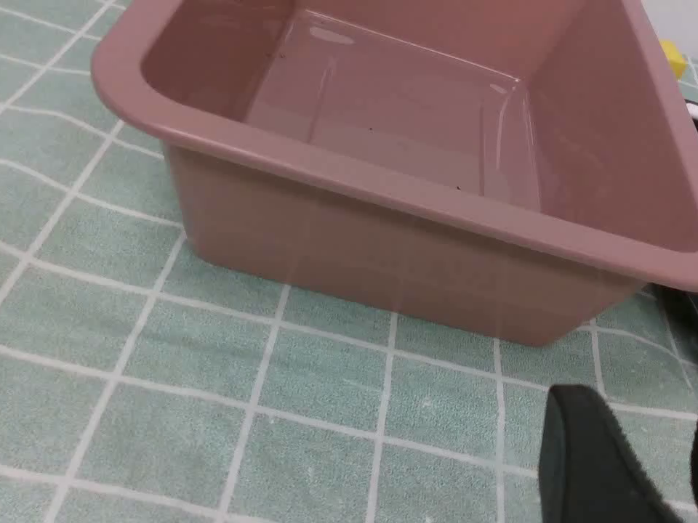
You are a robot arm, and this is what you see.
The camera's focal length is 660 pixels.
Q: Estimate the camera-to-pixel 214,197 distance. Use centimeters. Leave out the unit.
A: 22.6
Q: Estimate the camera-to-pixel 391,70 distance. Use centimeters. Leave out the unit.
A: 41.5
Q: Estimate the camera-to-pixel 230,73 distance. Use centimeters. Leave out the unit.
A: 31.5
